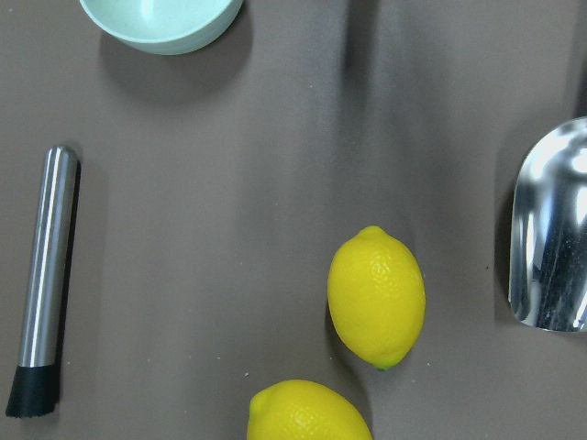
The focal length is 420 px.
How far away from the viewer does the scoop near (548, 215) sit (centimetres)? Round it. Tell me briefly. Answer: Maybe 30 centimeters.
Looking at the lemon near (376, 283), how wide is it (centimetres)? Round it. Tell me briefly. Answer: 7 centimeters wide.
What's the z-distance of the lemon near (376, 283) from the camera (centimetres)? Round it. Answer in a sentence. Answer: I'd estimate 26 centimeters.
